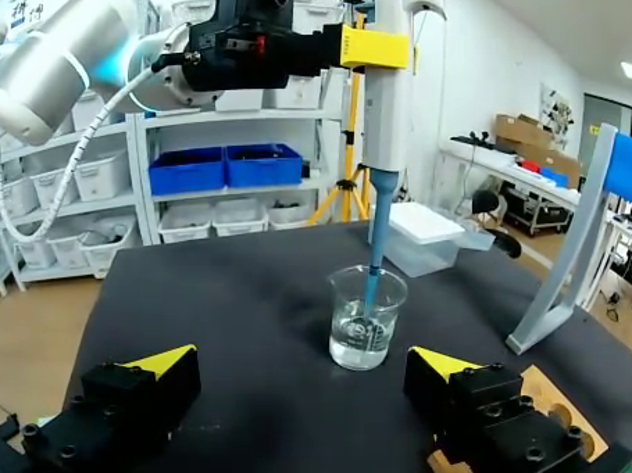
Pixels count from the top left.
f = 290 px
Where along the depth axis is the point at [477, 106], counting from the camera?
8.3 feet

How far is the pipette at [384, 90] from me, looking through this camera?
0.5 feet

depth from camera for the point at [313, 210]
7.3 feet

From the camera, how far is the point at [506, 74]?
8.1 feet

